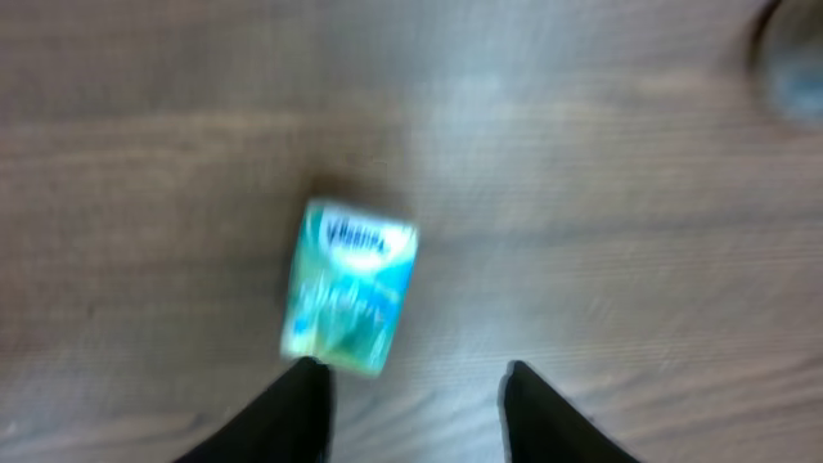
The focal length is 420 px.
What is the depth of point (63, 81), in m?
0.20
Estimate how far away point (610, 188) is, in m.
0.21
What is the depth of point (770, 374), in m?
0.24
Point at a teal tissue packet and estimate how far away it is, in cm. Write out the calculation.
Position in the image: (355, 252)
Endpoints: (330, 363), (365, 212)
Size in the image = √((365 − 330)² + (363 − 212)²) = 155 px
True size ≈ 7.4 cm
Distance = focal length × true size ÷ size in the image = 420 × 7.4 ÷ 155 = 20.1 cm
